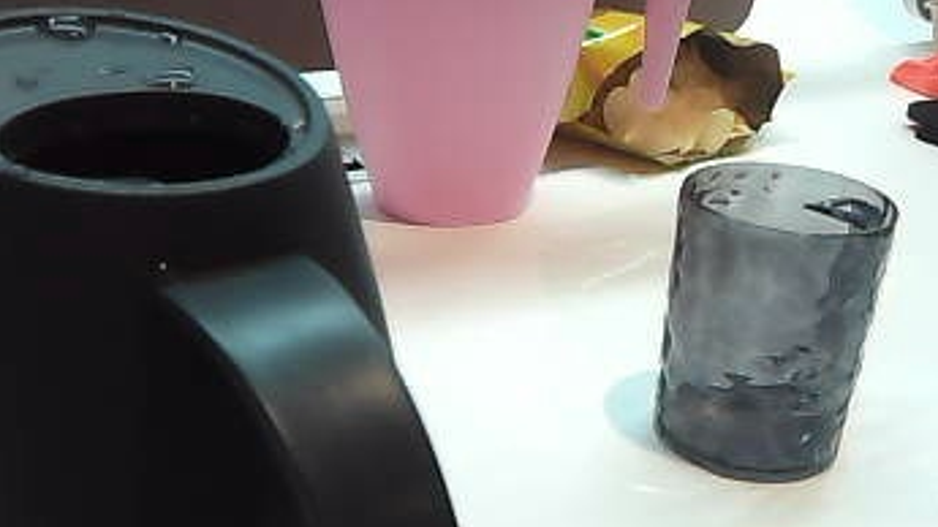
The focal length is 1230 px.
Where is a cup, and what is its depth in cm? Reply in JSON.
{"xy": [778, 243], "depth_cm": 41.1}
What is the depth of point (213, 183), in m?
0.21
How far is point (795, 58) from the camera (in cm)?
106.1
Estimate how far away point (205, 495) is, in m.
0.22
